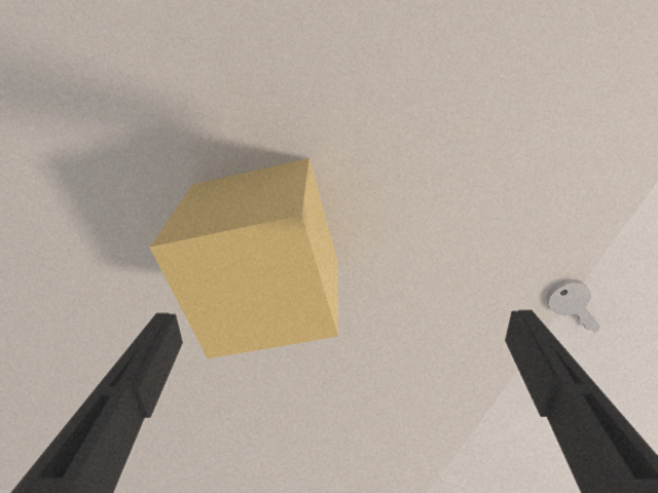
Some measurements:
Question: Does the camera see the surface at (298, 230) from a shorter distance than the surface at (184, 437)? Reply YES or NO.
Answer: YES

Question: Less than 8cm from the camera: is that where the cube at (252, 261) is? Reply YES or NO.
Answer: NO

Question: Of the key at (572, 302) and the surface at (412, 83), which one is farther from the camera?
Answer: The key at (572, 302) lies farther out.

